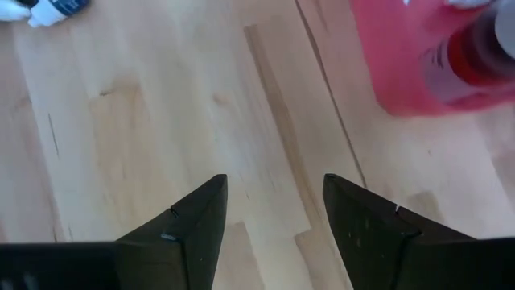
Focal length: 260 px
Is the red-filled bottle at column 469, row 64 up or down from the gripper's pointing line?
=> Up.
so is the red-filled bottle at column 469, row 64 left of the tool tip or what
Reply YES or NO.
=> NO.
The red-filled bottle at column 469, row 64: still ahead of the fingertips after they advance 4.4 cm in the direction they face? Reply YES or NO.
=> NO.
